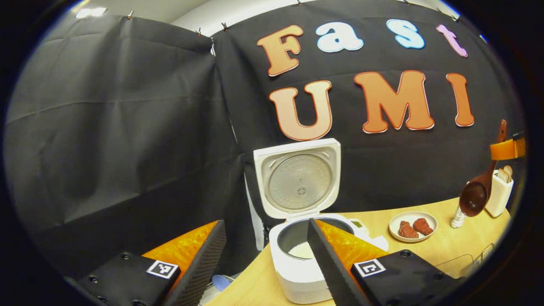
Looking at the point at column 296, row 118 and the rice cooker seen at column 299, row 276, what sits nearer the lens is the rice cooker seen at column 299, row 276.
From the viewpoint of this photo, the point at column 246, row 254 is 1.069 meters away.
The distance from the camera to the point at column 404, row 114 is 0.567 meters.
